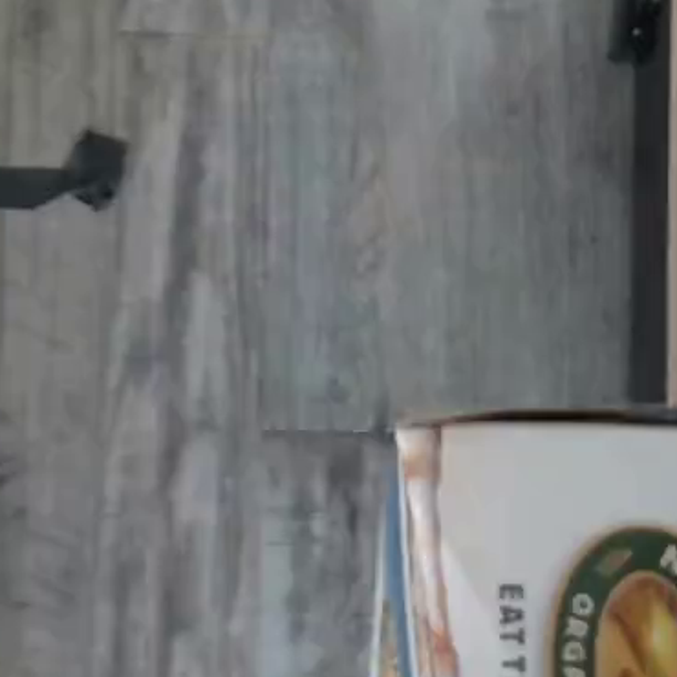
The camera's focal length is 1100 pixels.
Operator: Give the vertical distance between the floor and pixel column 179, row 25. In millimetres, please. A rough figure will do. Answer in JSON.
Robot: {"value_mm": 0}
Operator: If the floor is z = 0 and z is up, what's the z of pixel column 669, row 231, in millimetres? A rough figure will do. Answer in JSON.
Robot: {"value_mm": 75}
